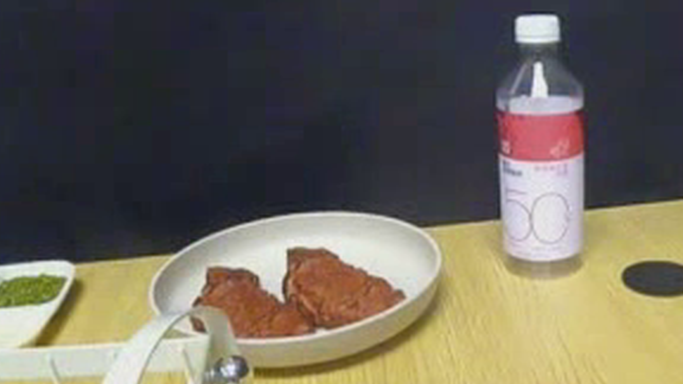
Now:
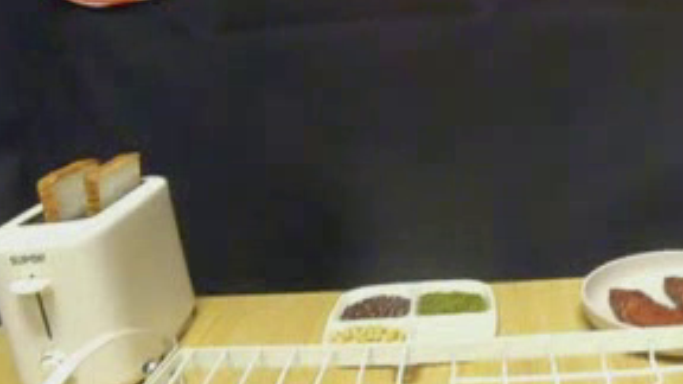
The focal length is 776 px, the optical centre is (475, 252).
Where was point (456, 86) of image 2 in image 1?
[57, 26]
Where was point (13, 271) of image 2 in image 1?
out of view
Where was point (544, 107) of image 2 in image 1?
[156, 42]
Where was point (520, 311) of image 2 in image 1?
[99, 301]
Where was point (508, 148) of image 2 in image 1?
[118, 95]
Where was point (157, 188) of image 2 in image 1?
out of view
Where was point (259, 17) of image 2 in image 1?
out of view
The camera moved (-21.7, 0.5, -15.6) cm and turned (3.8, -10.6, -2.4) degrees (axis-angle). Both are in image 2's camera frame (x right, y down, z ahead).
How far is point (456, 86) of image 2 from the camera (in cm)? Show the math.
Same point in image 1: (57, 26)
Lens distortion: too large to triangulate
Depth ≈ 79.6 cm
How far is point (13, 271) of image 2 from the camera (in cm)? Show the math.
Same point in image 1: out of view, so can't triangulate
Depth ≈ 51.6 cm
